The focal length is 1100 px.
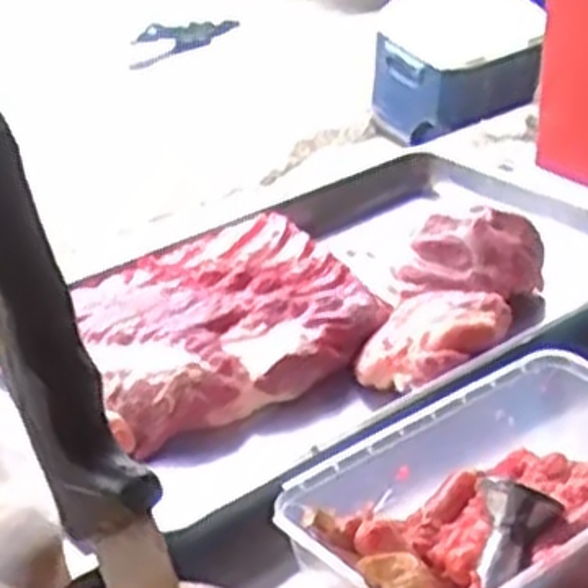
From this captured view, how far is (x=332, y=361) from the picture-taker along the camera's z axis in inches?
34.95

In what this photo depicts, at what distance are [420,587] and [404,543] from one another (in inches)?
2.64

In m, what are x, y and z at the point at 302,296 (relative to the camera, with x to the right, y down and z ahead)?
(0.008, 0.003, 0.951)

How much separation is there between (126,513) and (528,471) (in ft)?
1.543

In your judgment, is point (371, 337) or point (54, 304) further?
point (371, 337)

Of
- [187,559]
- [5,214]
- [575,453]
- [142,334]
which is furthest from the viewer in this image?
[142,334]

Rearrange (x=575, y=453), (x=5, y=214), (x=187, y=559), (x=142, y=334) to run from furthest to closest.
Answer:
(x=142, y=334)
(x=575, y=453)
(x=187, y=559)
(x=5, y=214)

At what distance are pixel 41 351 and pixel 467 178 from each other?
924mm

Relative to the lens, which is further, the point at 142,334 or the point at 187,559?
the point at 142,334

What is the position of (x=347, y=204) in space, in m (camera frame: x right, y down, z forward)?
(0.062, -0.101, 1.292)

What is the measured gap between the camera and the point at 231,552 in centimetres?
69.2

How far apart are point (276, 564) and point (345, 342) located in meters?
0.257

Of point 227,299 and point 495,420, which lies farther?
point 227,299

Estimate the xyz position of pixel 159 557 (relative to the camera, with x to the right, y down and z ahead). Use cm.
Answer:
(-4.2, 8.1, 33.9)

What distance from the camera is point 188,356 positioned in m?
0.874

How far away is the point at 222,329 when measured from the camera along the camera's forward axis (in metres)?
0.918

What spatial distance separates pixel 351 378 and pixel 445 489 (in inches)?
7.47

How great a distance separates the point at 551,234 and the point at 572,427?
13.41 inches

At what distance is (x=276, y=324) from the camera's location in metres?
0.920

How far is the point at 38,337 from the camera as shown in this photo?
1.128 ft

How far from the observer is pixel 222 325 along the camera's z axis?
0.919 metres

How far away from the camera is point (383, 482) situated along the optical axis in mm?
708

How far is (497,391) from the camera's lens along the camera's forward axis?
29.47 inches
